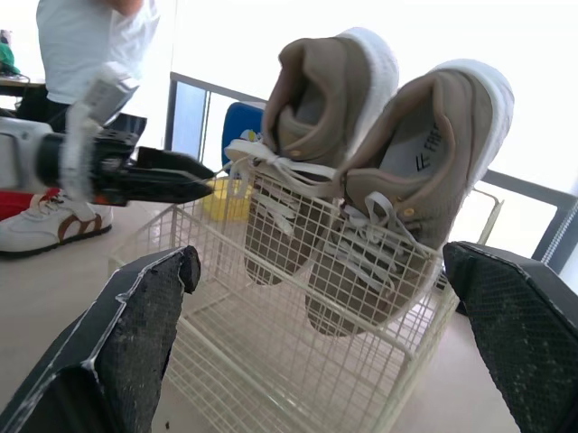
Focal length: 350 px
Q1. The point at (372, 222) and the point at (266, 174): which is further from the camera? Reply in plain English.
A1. That would be the point at (266, 174).

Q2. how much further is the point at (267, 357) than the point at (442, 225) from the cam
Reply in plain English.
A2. Roughly 124 millimetres farther from the camera.

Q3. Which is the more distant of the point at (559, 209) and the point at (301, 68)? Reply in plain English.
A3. The point at (559, 209), by depth.

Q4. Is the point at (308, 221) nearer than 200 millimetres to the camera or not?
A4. no

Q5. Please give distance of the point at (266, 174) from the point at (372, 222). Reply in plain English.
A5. They're about 109 millimetres apart.

